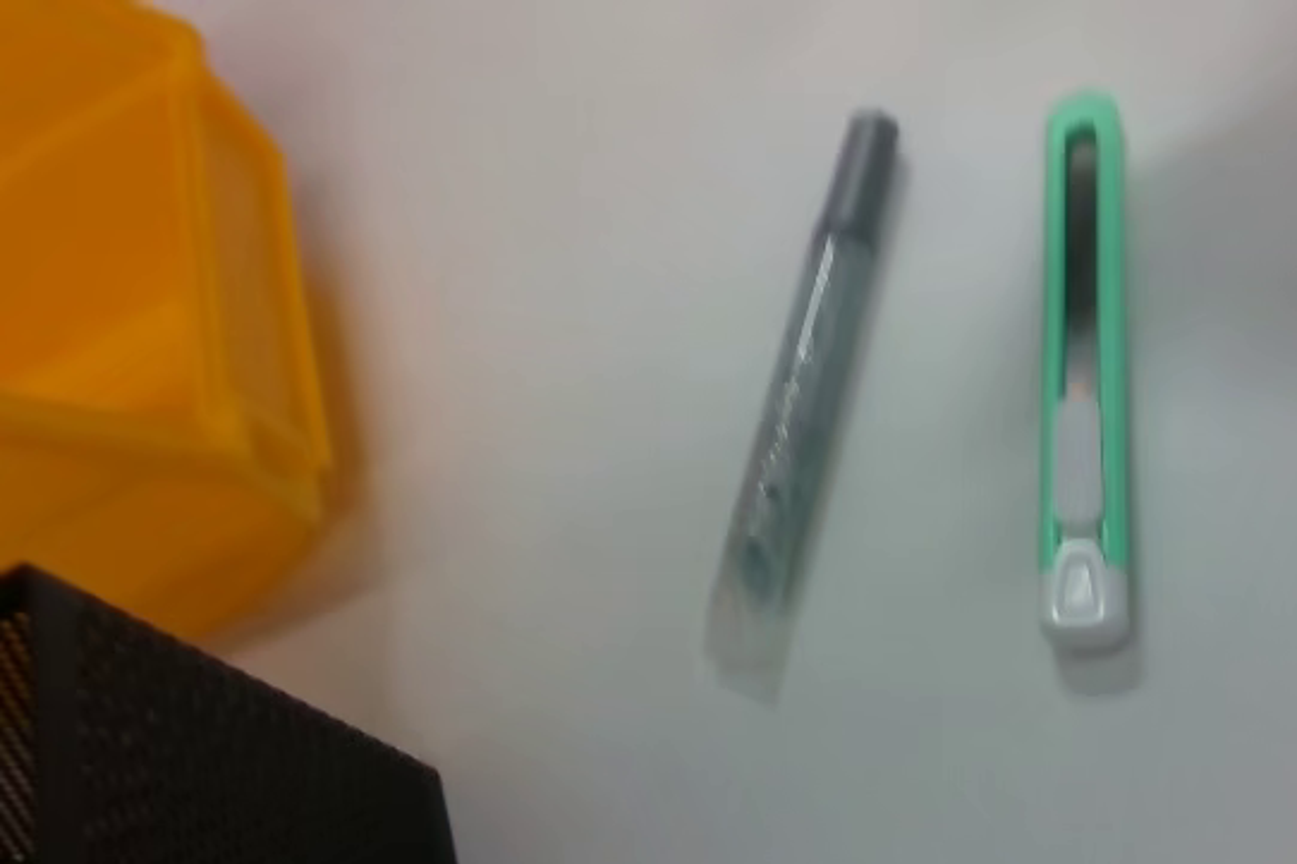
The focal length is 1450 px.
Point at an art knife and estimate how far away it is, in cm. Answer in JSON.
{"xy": [1082, 396], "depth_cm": 31.2}
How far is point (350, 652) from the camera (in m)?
0.365
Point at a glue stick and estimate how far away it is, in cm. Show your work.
Position in the image: (802, 410)
Endpoints: (769, 393), (846, 412)
Size in the image = sqrt((846 - 769)**2 + (412 - 393)**2) = 79 px
Actual size ~ 1.9 cm
Depth = focal length * actual size / size in the image = 1450 * 1.9 / 79 = 34.9 cm
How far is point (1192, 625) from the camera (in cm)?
28.2
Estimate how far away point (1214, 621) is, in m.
0.281
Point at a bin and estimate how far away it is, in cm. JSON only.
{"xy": [142, 360], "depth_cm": 43.5}
